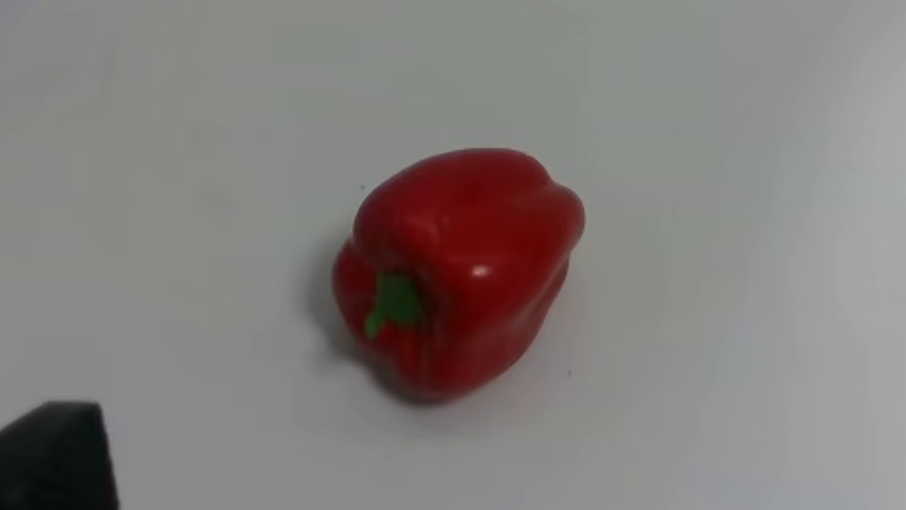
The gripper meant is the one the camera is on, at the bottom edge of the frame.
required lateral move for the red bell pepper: left
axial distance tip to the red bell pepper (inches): 9
